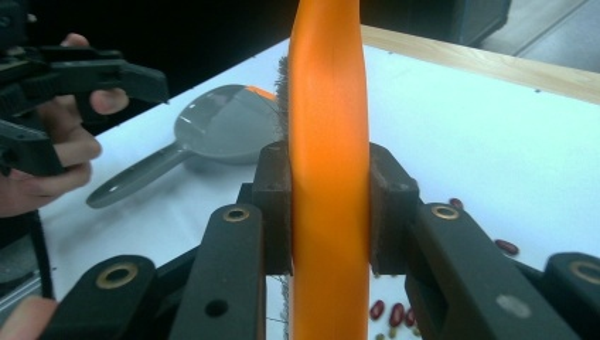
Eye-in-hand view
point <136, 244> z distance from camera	28.9 centimetres
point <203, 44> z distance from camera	98.5 centimetres
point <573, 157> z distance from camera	26.6 centimetres
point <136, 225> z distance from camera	30.5 centimetres
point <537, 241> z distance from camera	22.0 centimetres
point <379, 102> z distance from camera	37.7 centimetres
